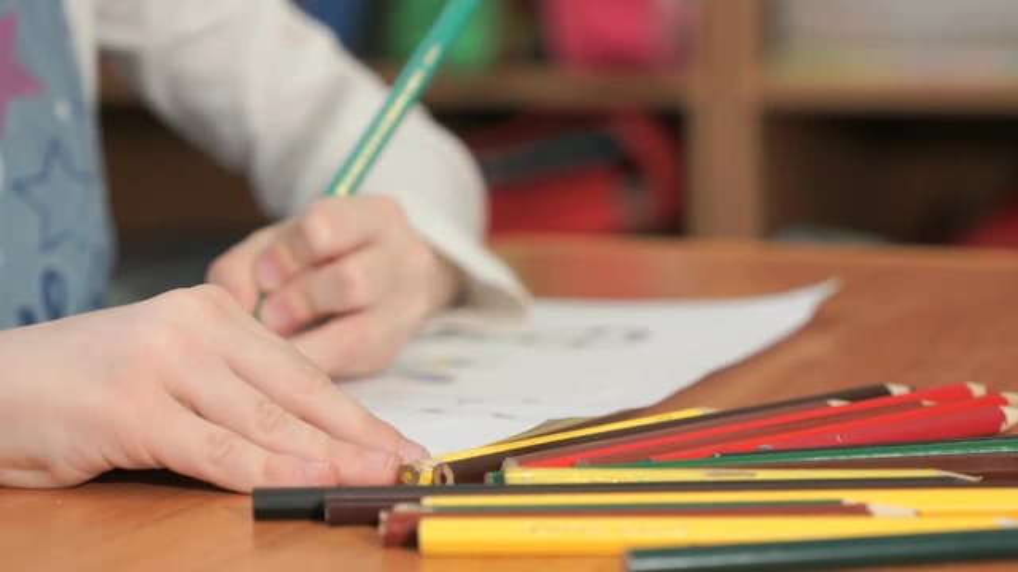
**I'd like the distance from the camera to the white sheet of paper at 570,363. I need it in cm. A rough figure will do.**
90 centimetres

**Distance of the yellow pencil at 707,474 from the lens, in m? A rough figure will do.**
0.70 metres

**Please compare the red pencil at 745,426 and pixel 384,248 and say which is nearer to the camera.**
The red pencil at 745,426

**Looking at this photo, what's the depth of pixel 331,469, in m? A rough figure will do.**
0.72 metres

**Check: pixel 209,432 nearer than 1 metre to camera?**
Yes

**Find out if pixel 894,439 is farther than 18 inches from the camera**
Yes

